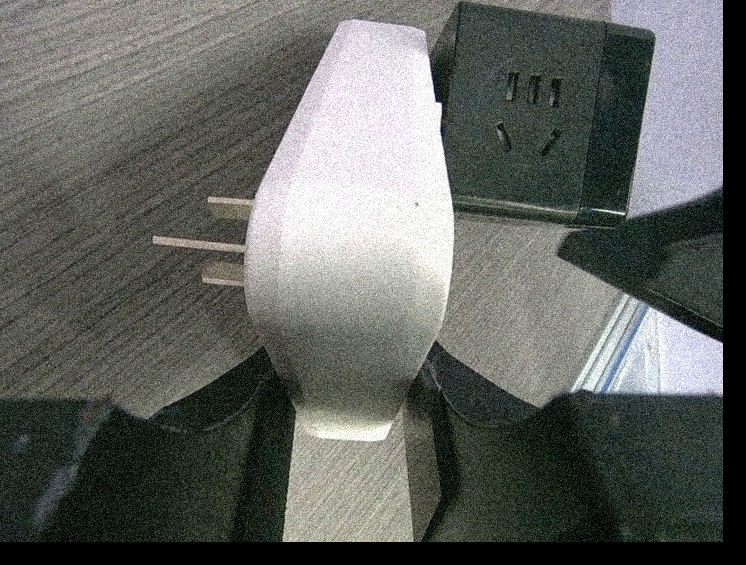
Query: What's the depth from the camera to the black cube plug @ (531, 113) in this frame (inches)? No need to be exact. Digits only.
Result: 5
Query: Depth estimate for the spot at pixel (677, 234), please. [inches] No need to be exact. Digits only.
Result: 8
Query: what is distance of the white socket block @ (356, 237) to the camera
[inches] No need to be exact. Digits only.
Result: 3
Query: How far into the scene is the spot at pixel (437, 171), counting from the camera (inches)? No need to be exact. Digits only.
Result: 3
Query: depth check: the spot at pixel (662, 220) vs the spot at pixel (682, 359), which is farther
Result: spot at pixel (682, 359)
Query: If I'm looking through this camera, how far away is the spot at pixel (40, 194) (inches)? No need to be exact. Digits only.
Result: 4
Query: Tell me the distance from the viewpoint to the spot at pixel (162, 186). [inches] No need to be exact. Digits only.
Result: 5
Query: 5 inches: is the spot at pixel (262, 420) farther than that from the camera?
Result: No
